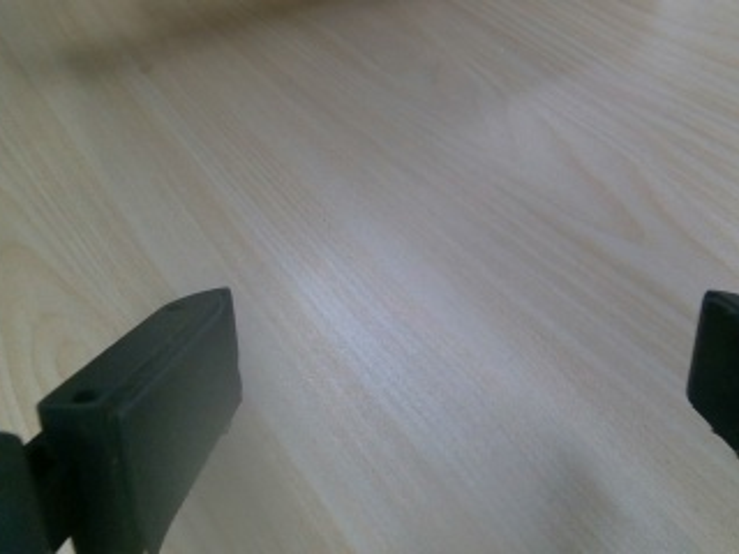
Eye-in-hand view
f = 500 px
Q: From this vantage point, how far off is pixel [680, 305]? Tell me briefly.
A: Estimated at 15.1 centimeters.
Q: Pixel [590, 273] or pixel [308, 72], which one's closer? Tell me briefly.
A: Pixel [590, 273].
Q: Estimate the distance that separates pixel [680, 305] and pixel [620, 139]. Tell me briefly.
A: Approximately 7.5 centimeters.
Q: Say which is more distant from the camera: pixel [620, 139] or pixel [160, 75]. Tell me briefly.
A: Probably pixel [160, 75].
